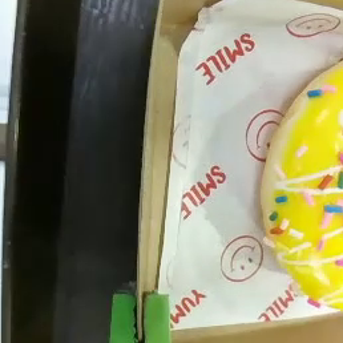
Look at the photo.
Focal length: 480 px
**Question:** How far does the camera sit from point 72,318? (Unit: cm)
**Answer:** 18.1 cm.

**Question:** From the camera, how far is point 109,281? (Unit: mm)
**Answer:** 184 mm.

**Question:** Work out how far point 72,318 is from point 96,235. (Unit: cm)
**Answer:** 3.5 cm.

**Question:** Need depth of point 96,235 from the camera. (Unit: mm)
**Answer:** 181 mm.

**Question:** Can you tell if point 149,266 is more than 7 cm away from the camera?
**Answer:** Yes.

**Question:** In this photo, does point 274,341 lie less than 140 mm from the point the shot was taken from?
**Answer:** No.

